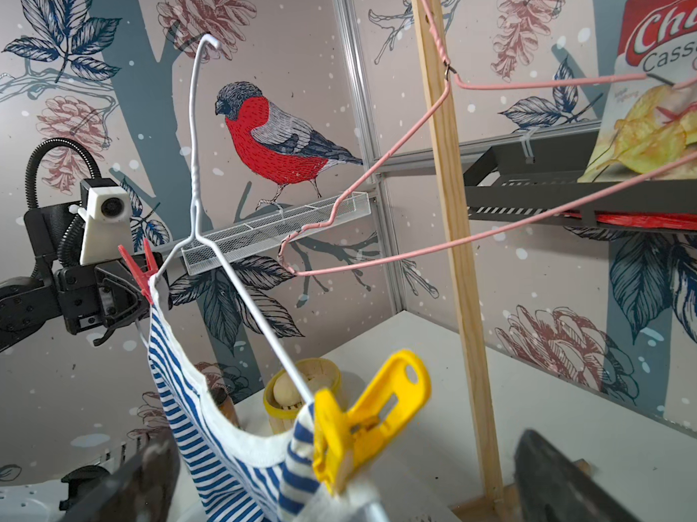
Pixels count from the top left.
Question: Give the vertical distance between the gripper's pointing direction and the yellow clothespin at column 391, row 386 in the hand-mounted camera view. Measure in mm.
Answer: up by 22

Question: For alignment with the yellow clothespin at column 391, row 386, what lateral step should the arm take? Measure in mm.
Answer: right by 11

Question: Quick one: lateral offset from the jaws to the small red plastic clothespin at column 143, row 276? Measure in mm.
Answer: left by 184

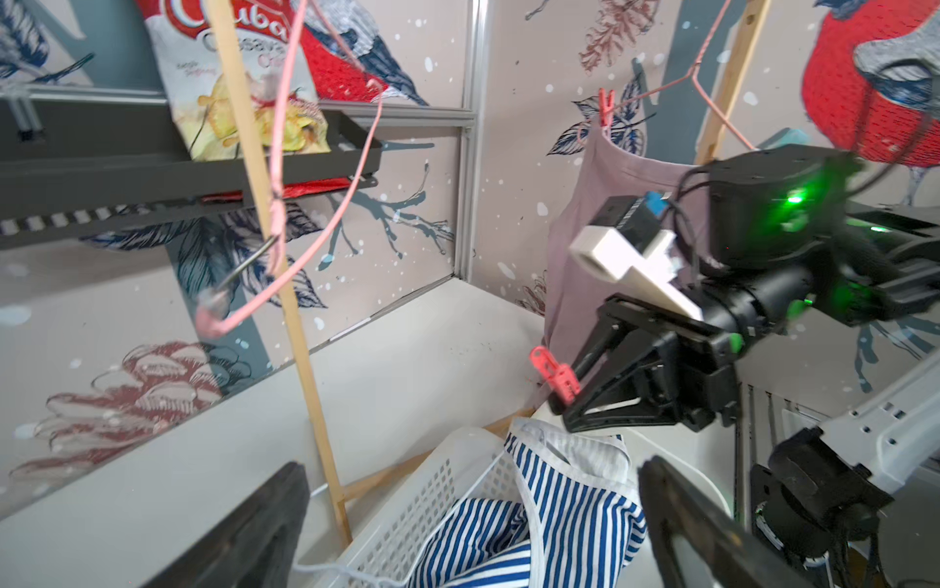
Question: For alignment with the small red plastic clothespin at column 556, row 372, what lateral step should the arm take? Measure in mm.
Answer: right by 60

